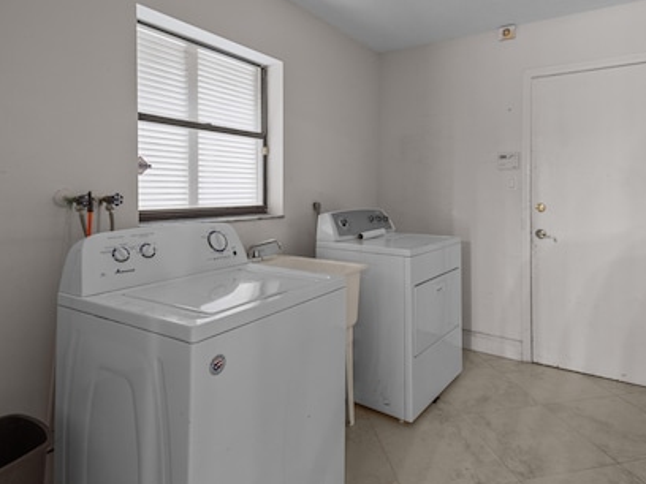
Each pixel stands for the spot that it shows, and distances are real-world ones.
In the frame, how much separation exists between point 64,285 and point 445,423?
192cm

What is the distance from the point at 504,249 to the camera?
297 centimetres

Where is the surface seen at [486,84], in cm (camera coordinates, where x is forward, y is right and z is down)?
(293, 120, -116)

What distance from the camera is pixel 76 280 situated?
54.5 inches

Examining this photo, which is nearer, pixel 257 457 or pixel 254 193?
pixel 257 457

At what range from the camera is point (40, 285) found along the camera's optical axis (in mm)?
1620

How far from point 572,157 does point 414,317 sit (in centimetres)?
156

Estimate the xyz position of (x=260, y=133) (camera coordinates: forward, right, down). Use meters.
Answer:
(2.62, -0.38, -0.68)

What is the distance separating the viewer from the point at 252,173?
103 inches

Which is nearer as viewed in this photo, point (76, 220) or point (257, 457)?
point (257, 457)

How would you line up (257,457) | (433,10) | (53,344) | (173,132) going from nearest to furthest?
(257,457), (53,344), (173,132), (433,10)

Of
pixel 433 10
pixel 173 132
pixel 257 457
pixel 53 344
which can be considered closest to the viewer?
pixel 257 457

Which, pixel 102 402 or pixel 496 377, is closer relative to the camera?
pixel 102 402

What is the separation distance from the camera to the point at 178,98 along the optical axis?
2.18 meters

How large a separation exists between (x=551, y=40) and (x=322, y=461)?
2853mm

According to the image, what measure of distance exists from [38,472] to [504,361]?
2.72 meters

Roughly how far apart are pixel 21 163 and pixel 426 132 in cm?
260

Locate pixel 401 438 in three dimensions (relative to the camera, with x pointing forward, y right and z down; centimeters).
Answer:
(220, 41, 99)

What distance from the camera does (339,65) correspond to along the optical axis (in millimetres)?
2989

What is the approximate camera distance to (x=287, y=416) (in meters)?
1.36

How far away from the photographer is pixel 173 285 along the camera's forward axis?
1.56m

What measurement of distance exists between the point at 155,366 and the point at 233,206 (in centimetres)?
146

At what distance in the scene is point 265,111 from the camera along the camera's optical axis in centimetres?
263
